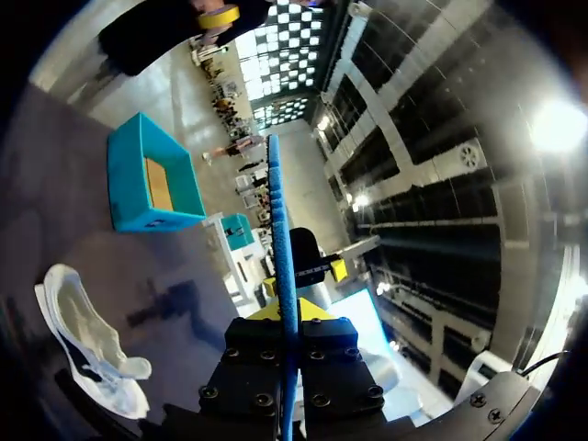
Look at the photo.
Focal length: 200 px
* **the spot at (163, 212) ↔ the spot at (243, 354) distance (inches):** 17.3
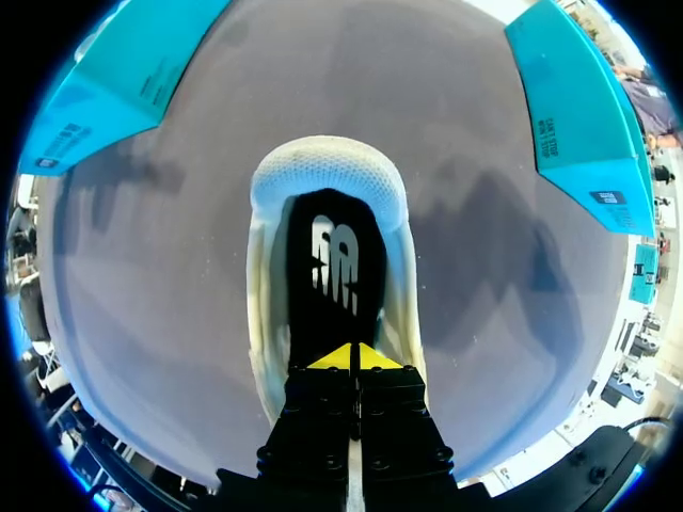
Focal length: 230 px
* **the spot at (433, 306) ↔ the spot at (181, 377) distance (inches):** 10.8
